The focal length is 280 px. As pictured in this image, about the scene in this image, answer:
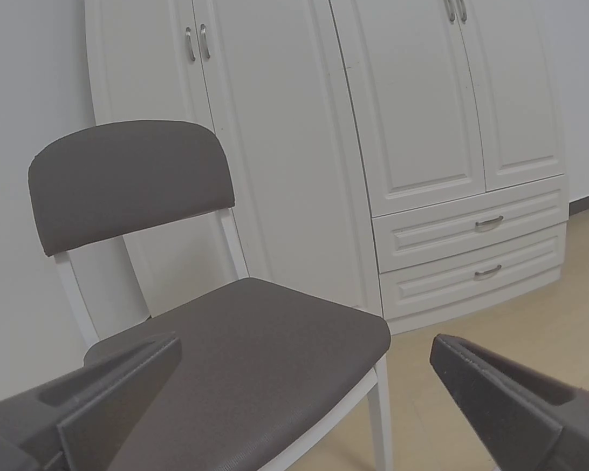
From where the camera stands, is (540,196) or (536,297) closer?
(540,196)

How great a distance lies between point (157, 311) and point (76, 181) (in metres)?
0.641

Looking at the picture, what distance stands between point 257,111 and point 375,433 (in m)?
0.791

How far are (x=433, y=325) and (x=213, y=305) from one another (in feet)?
2.633

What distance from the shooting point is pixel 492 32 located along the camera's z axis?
626 millimetres

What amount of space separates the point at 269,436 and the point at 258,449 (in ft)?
0.054

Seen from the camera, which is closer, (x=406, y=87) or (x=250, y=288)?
(x=250, y=288)

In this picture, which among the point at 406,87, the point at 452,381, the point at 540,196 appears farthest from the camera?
the point at 540,196

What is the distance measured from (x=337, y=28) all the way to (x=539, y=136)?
2.522 feet

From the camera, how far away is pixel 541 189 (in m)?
0.766

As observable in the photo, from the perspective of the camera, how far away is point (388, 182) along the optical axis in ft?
2.568

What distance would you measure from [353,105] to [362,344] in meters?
0.637

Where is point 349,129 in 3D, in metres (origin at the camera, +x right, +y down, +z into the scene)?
(0.156, -0.295, 0.741)

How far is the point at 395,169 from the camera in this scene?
772 mm

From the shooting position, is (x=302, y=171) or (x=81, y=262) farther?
(x=81, y=262)

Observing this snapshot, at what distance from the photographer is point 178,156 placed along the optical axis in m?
0.518

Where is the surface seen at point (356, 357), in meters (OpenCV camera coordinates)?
(0.070, 0.142, 0.310)

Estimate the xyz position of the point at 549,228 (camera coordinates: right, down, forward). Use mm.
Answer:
(943, 1, 809)

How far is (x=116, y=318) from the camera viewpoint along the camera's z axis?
1.003 m

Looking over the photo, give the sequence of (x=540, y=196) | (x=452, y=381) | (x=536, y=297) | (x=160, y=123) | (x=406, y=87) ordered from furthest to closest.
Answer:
(x=536, y=297) → (x=540, y=196) → (x=406, y=87) → (x=160, y=123) → (x=452, y=381)

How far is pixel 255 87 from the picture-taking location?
710 mm

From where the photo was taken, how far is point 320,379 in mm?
289

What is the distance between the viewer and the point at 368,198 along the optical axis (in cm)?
79.7
